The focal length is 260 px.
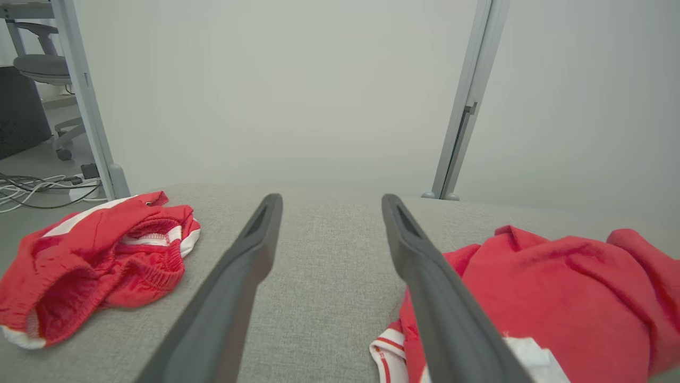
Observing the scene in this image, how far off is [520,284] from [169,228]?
0.36m

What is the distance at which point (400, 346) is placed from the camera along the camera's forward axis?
0.20 meters

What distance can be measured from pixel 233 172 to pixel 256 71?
11.64 inches

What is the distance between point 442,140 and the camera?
69.2 cm

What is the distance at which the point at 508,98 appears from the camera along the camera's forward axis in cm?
63.7

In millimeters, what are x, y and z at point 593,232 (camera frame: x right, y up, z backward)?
(382, -72, -383)

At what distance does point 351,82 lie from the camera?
25.25 inches

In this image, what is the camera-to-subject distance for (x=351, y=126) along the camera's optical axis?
0.69m

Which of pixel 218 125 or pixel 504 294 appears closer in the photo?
pixel 504 294

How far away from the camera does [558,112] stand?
64.2 centimetres

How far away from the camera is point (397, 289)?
0.26 metres

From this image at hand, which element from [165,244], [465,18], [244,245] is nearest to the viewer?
[244,245]

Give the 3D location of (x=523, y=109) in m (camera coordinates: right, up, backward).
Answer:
(0.458, 0.192, -0.646)

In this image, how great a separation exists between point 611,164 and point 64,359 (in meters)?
1.10

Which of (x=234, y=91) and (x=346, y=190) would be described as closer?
(x=234, y=91)

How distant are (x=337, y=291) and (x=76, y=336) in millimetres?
218

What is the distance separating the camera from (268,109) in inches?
26.83

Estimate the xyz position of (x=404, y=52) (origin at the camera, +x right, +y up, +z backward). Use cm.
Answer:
(14.8, 31.0, -60.6)

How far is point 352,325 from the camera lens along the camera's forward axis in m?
0.22

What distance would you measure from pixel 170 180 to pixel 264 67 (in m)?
0.46

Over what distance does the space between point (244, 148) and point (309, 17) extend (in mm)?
373

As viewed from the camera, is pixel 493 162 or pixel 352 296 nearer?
pixel 352 296

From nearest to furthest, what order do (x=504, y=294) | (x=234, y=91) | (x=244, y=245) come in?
(x=244, y=245)
(x=504, y=294)
(x=234, y=91)
